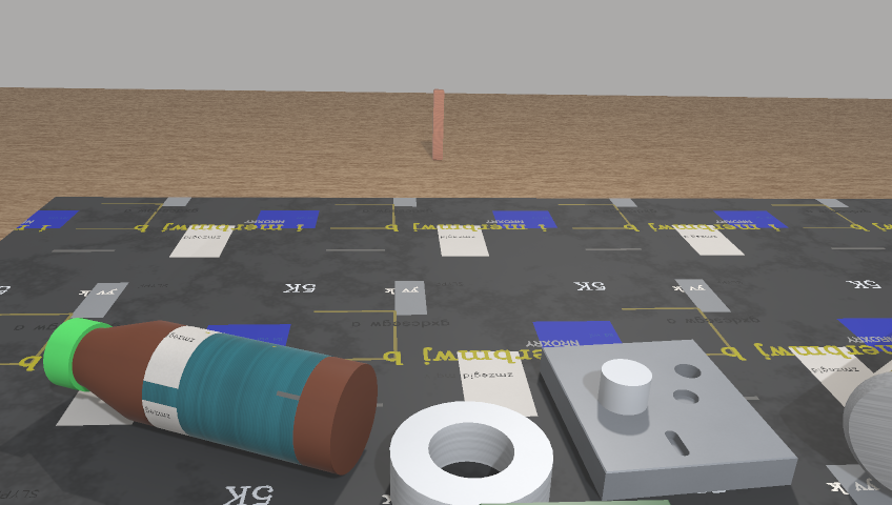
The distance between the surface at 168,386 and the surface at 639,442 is 7.2in.
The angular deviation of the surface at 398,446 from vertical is 90°.
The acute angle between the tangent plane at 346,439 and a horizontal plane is 90°.
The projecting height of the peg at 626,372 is 0.6in.
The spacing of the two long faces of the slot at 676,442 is 0.2in.
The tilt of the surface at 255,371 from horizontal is 28°.
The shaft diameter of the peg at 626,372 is 0.8in.
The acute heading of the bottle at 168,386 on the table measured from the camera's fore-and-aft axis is 72°.
